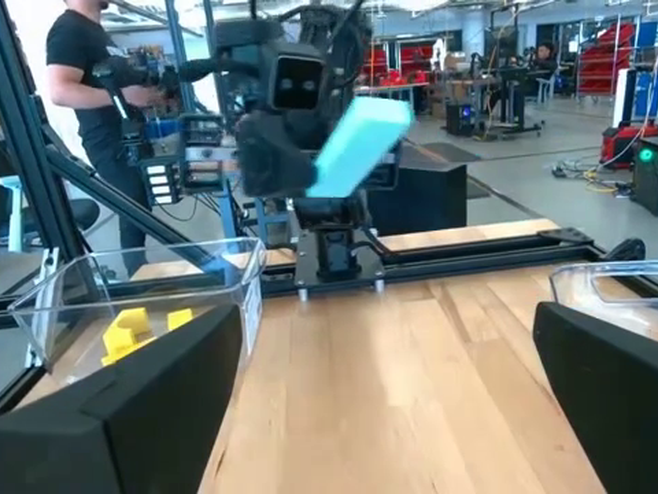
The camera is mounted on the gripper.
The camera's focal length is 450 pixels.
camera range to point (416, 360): 459 mm
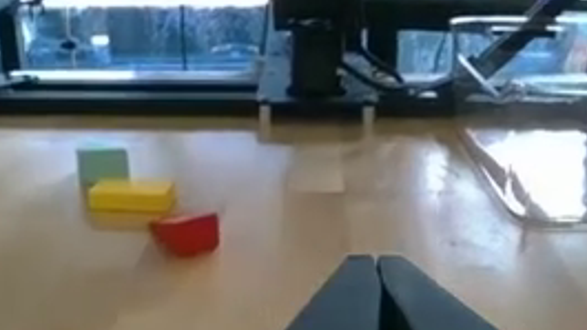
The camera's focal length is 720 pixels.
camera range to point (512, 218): 560 mm
